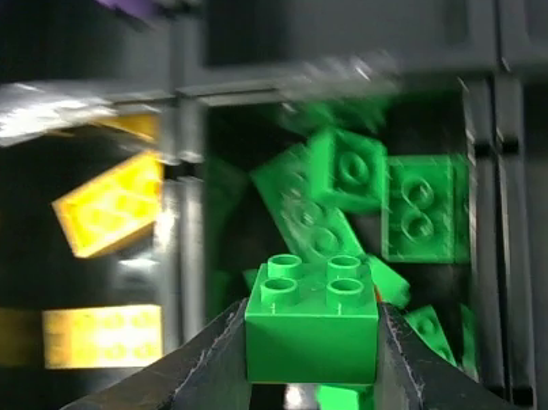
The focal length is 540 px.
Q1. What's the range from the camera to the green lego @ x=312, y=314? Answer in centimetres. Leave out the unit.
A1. 12.6

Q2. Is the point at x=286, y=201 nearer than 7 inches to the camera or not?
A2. No.

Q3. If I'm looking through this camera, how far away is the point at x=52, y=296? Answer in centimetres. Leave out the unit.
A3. 30.3

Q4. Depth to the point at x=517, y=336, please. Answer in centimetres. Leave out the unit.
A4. 17.4

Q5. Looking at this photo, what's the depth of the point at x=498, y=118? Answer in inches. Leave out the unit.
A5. 7.3

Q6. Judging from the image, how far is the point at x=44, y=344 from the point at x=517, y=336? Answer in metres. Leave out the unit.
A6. 0.242

